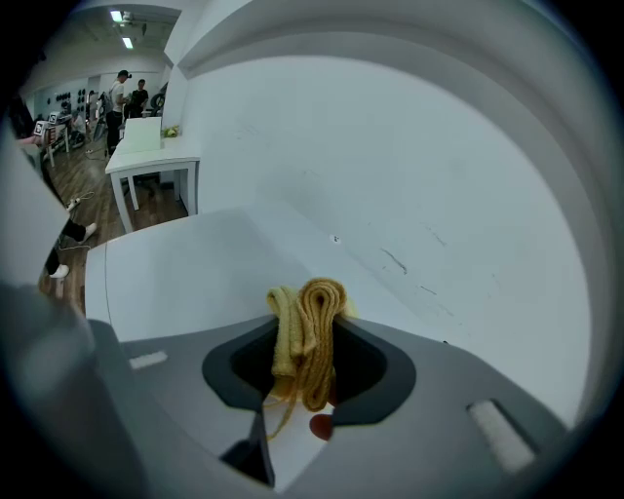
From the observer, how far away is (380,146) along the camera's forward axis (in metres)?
0.25

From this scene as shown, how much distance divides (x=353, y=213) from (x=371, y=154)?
5.30 inches

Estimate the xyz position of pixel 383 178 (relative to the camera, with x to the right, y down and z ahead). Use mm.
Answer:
(146, -134, 266)

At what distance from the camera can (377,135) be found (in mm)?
242

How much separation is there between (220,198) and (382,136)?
0.78 metres

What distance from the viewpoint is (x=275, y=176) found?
429 millimetres

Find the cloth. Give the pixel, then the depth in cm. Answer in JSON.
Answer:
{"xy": [309, 315], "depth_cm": 9.2}

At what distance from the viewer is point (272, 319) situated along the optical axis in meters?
0.09

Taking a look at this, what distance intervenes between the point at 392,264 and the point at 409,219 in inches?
4.20

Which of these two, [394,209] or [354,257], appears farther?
[354,257]

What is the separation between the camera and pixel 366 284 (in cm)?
36.0

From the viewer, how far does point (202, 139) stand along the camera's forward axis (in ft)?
2.27

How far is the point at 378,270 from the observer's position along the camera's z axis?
0.33 metres

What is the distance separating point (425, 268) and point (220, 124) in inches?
38.63

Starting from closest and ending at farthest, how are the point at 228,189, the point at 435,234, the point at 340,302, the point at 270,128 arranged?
the point at 340,302, the point at 435,234, the point at 270,128, the point at 228,189

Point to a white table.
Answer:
(151, 156)

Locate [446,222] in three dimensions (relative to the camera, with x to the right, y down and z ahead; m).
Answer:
(0.255, -0.042, 0.220)

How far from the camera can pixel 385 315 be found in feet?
1.14

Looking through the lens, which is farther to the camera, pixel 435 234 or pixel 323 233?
pixel 323 233
